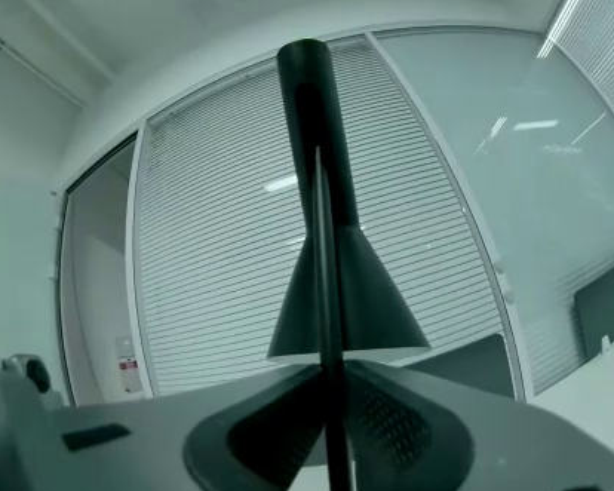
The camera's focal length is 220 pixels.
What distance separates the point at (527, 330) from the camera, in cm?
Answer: 43.1 centimeters
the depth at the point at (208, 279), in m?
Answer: 0.723 meters
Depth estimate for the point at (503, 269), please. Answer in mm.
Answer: 488 millimeters
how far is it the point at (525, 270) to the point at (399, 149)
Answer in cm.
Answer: 55.4 centimeters
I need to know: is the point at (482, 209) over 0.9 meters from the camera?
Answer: no
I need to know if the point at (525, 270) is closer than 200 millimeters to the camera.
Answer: no
